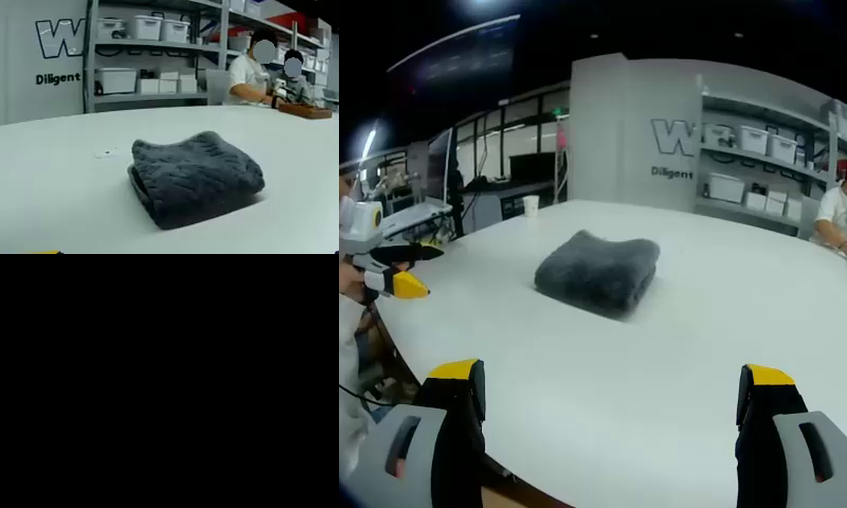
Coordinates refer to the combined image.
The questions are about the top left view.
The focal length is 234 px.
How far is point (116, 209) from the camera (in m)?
0.324
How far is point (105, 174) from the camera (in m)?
0.433
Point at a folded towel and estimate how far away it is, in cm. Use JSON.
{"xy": [194, 176], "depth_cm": 32.5}
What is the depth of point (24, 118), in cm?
209.8
